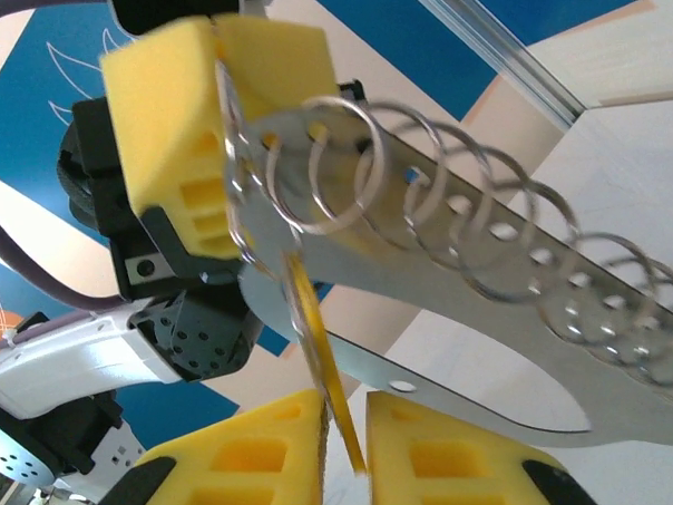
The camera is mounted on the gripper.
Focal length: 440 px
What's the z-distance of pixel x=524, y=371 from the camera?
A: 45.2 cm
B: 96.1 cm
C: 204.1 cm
A
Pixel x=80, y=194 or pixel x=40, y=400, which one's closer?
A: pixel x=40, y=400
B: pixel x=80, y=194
B
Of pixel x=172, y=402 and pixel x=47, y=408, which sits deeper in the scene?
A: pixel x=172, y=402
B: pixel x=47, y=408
A
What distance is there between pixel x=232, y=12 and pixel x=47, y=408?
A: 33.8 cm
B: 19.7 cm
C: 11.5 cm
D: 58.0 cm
A
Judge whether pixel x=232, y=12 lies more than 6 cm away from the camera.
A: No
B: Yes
B
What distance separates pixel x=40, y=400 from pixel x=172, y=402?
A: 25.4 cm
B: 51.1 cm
B
